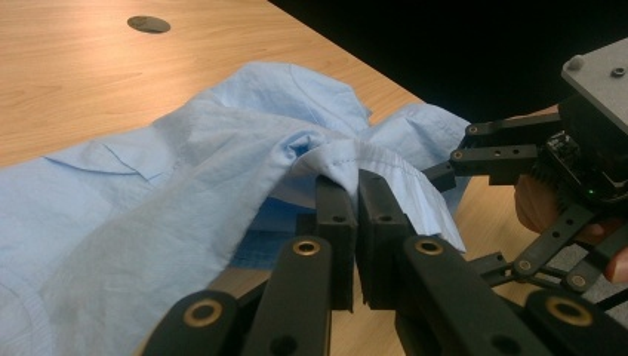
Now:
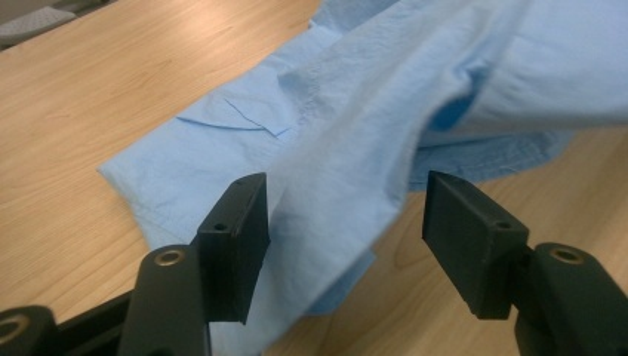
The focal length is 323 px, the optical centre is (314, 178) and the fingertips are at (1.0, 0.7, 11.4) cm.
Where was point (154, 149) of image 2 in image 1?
[6, 186]
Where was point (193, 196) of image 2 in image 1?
[42, 241]
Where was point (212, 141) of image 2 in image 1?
[81, 185]
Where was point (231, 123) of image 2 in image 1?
[105, 168]
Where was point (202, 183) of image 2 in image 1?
[57, 227]
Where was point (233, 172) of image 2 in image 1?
[96, 217]
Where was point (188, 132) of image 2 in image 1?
[56, 174]
